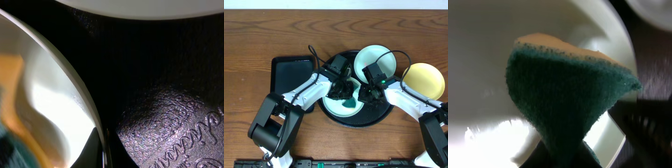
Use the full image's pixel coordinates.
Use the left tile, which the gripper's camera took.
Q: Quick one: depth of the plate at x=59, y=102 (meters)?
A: The plate at x=59, y=102 sits about 0.098 m away.
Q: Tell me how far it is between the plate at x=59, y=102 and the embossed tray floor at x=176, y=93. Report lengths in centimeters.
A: ~7.1 cm
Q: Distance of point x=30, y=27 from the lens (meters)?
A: Around 0.085 m.
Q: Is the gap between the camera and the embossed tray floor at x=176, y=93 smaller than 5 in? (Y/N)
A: Y.
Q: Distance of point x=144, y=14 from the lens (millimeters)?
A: 70 mm, roughly.
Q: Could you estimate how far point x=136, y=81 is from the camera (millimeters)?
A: 85 mm or so.
